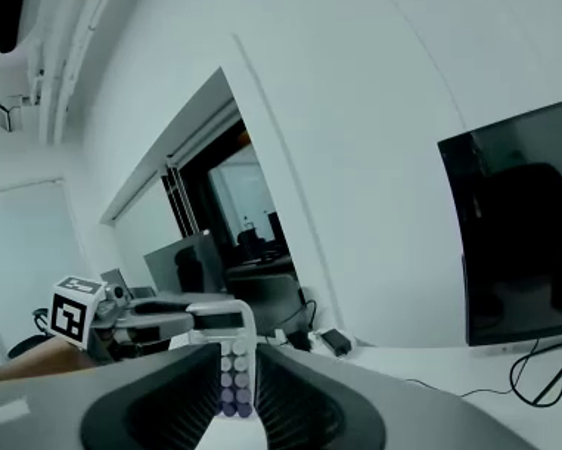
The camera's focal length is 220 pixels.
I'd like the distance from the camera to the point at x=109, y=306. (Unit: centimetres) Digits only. 23.0
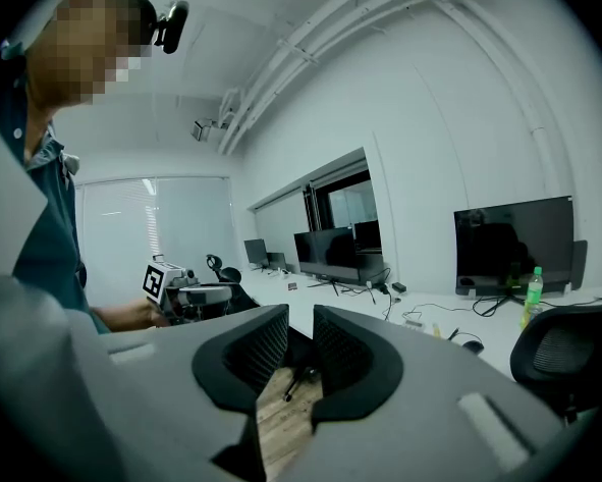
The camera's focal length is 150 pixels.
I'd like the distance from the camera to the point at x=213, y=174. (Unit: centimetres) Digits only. 234.5
